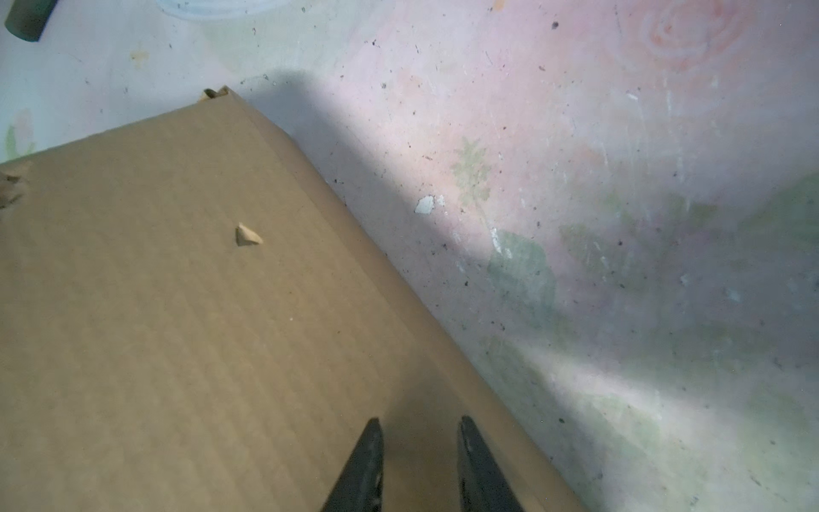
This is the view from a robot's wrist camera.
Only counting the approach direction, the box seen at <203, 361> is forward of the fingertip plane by 1.3 centimetres.
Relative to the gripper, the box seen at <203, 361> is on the left.
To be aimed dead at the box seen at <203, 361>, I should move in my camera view up.
